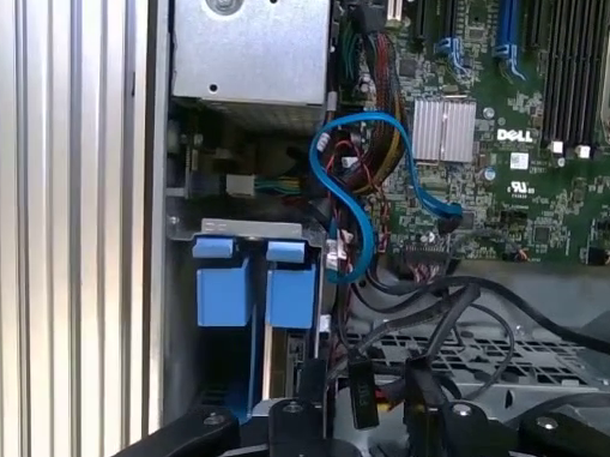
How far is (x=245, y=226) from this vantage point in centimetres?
21.1

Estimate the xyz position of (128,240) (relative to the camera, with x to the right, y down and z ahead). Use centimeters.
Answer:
(-13.3, 0.9, 36.5)

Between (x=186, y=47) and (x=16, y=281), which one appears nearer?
(x=186, y=47)

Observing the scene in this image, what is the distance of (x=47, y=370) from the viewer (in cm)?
37.2

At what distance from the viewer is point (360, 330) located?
35.6cm

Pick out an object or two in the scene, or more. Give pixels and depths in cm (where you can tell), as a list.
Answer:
- perforated cage (484, 356): 32.1 cm
- disk wire (361, 391)

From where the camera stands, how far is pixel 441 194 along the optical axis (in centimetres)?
34.3

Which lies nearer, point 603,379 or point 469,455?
point 469,455

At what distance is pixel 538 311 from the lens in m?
0.348

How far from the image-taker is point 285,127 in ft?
0.940

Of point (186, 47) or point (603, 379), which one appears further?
point (603, 379)

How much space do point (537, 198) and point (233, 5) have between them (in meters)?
0.261

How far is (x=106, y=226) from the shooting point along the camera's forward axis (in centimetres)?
36.4

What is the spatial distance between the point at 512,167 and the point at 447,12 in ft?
0.389

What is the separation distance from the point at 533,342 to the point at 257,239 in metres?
0.253

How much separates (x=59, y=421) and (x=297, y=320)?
27.2 centimetres

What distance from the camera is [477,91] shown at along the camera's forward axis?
335 millimetres

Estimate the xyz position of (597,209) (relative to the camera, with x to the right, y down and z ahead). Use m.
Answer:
(0.221, -0.015, 0.346)
